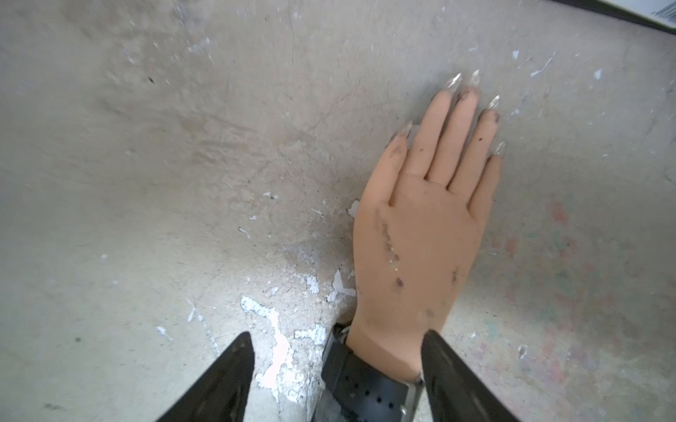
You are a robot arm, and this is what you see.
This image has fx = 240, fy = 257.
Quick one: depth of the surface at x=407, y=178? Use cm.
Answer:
Somewhere near 16.5cm.
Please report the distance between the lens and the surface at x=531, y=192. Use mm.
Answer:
Roughly 192mm from the viewpoint.
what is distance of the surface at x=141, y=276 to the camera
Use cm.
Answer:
Estimated at 18.0cm.
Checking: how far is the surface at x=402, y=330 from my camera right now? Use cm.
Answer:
13.9cm from the camera.
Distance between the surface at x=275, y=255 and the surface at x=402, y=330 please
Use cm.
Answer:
10.2cm
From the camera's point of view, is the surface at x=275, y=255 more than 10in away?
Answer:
nope
